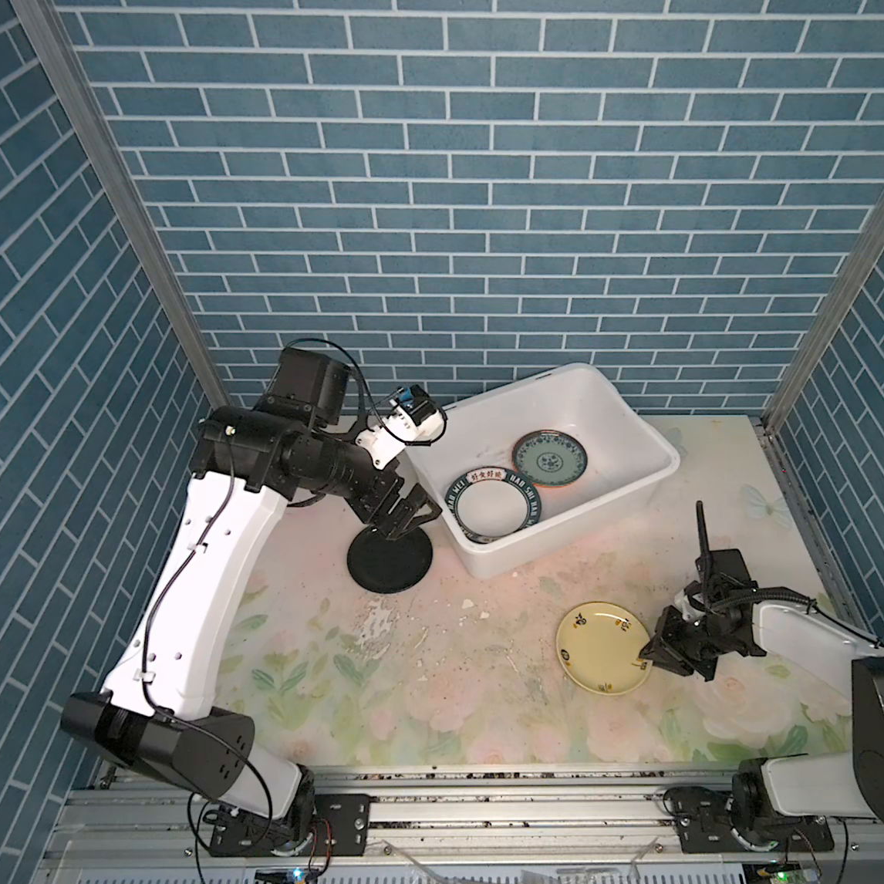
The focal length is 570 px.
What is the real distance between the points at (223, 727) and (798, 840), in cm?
73.9
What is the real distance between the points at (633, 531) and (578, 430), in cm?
26.1
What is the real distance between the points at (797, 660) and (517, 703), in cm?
41.5
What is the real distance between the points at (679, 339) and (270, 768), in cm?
98.2
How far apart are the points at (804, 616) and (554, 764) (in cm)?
41.2
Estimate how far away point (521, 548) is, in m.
0.864
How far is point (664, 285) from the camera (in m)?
1.027
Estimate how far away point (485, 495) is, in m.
1.082
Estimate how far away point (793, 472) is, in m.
1.215
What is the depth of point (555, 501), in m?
1.094
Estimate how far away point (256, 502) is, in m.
0.441
